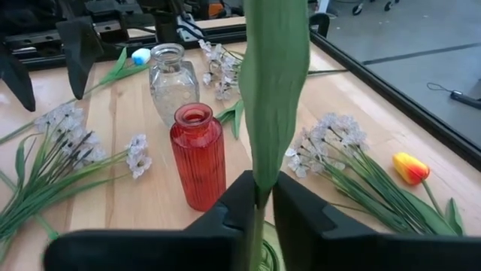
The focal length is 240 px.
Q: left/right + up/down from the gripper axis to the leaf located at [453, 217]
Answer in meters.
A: 0.233m to the right / 0.129m down
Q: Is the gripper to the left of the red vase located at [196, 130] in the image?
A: nope
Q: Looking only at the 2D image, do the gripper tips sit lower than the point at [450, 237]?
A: nope
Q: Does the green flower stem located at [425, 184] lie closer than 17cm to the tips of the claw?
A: nope
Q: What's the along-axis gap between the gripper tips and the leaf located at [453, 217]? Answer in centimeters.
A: approximately 13.2cm
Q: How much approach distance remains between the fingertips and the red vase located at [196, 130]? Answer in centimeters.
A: approximately 11.2cm
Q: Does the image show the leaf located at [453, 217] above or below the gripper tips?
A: below
